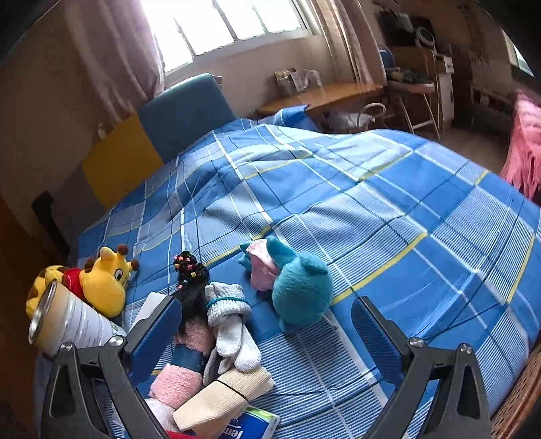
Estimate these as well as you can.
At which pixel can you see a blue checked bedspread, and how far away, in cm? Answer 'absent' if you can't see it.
<388, 216>, 25.8 cm
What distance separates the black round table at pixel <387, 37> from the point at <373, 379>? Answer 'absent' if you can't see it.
absent
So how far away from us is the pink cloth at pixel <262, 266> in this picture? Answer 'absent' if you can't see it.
Its depth is about 23.1 cm.
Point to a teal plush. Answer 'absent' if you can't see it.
<300, 290>
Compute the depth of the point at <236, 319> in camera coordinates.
It's about 21.0 cm away.
